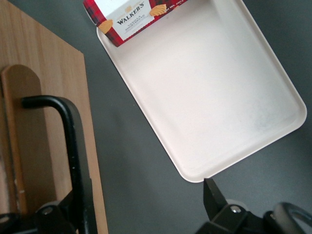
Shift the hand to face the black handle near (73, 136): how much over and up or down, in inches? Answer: 1.7 left; 1.8 up
